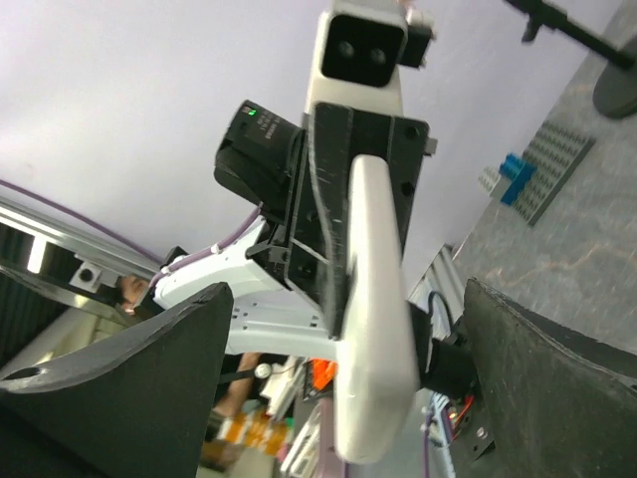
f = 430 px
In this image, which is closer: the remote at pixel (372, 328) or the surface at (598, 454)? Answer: the surface at (598, 454)
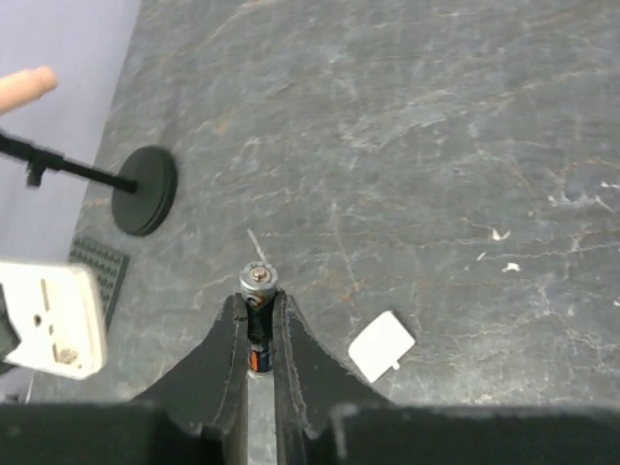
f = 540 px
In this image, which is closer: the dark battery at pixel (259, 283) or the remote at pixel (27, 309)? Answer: the dark battery
